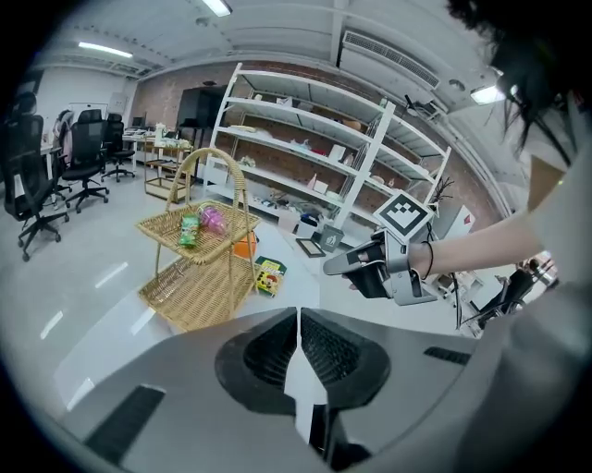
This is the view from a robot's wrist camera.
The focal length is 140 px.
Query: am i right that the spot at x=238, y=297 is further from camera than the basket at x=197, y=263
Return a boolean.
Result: True
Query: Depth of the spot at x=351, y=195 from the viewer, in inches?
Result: 61.6 in.
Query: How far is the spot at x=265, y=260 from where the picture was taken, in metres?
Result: 0.531 m.
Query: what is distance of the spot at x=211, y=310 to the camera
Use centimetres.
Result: 27.6 cm.
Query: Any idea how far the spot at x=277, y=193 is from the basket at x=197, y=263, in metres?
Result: 2.186 m.
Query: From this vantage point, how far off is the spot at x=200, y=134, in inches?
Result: 72.4 in.
